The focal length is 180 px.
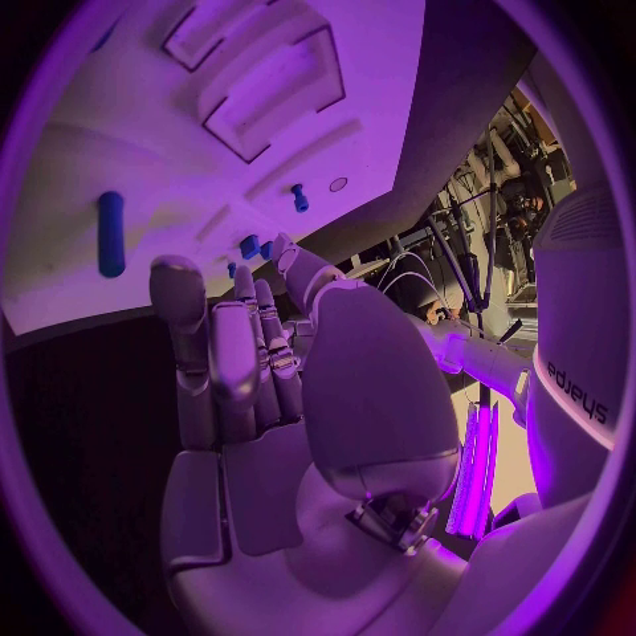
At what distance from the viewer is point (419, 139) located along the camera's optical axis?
0.144m

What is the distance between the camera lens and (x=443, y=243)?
50.8 centimetres

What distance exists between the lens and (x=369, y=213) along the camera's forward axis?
320mm

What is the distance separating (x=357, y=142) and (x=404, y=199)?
248mm

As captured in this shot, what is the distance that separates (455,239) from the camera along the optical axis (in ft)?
2.039

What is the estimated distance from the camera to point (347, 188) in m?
0.197

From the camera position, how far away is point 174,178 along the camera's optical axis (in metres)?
0.084

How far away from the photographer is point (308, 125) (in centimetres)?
9.7

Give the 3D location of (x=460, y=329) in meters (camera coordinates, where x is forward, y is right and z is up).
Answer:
(0.399, 0.412, -0.026)

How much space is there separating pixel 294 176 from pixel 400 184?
0.205 m

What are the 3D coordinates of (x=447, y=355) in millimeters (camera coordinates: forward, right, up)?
(404, 367, -83)

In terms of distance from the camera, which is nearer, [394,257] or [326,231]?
[326,231]

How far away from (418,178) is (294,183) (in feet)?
0.760

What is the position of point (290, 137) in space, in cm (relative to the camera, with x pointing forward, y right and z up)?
(10.2, -1.6, 10.3)

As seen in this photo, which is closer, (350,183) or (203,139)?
(203,139)

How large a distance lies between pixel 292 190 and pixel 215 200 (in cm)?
7.1

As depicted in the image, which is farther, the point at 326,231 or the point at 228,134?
the point at 326,231

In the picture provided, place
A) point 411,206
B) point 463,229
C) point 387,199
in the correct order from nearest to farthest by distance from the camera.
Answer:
1. point 387,199
2. point 411,206
3. point 463,229

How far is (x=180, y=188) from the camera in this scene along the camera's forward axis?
95 mm

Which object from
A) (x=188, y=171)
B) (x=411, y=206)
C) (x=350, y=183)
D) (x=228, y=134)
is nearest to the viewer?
(x=228, y=134)

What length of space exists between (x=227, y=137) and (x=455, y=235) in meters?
0.899

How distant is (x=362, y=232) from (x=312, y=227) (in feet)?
0.689

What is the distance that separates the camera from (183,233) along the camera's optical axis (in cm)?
13.7
